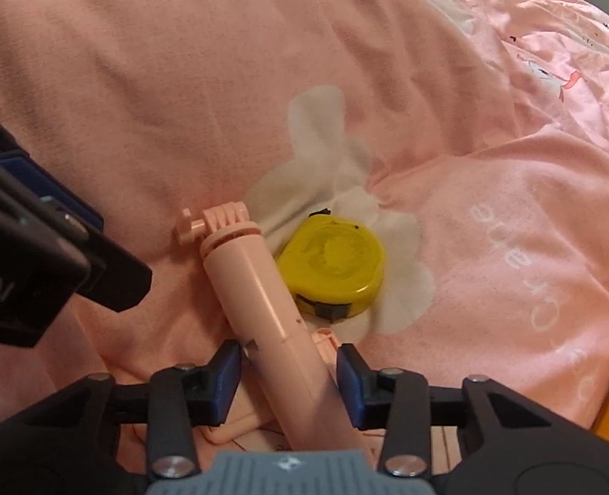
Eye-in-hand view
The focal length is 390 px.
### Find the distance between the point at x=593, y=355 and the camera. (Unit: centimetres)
It's about 17.3 centimetres away.

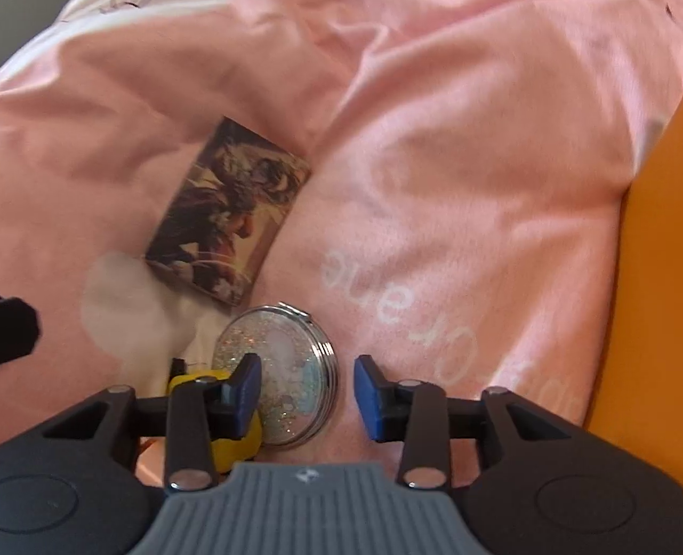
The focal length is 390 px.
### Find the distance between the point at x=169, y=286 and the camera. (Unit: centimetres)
It's about 19.9 centimetres away.

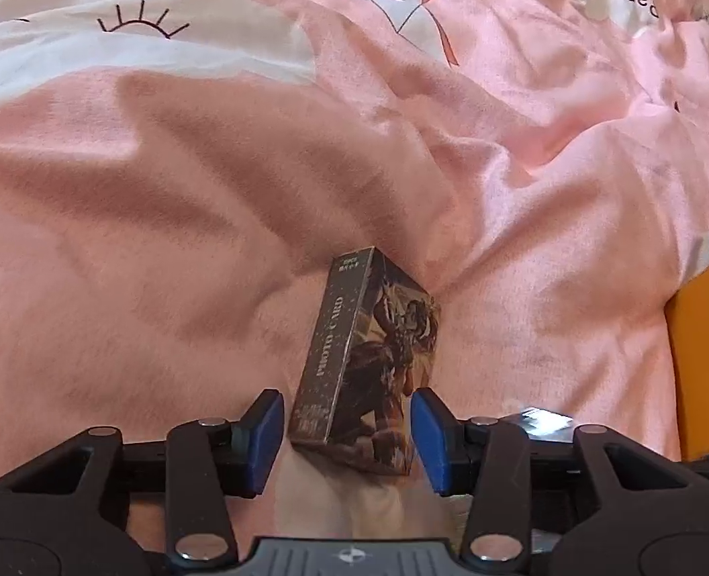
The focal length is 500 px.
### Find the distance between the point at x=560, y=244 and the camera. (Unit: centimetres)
It's about 24.3 centimetres away.

